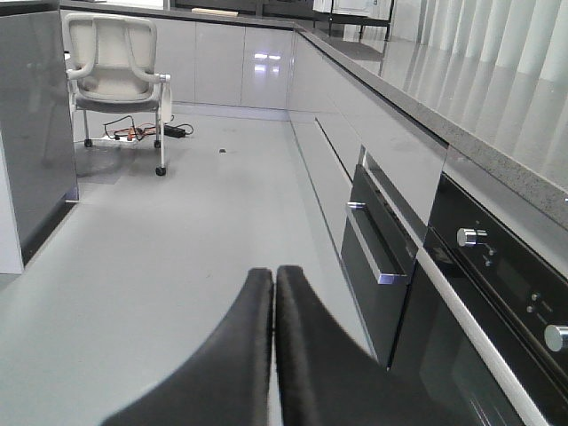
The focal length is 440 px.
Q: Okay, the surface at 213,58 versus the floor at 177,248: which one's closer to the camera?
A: The floor at 177,248
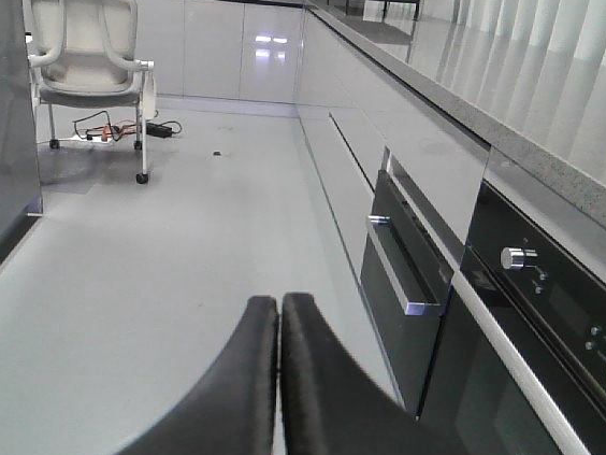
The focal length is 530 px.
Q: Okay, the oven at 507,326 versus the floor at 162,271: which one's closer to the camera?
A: The oven
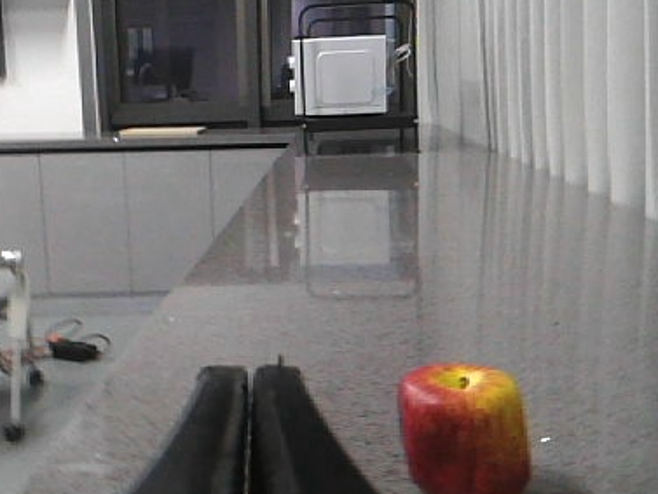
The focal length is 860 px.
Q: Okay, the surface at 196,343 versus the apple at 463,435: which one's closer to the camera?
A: The apple at 463,435
